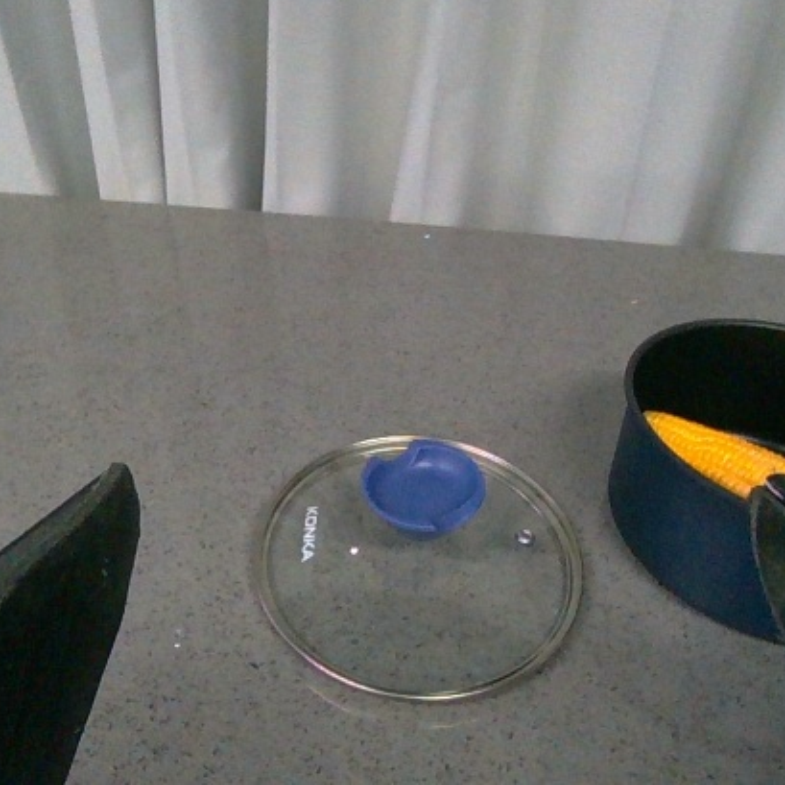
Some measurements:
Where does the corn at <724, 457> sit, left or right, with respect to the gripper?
right
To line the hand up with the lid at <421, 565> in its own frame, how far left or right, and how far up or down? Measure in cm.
right 2; down 23
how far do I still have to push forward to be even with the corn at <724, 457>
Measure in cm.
22
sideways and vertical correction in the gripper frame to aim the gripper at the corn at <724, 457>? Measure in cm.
right 17; down 17
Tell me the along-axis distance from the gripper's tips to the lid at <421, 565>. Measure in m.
0.21
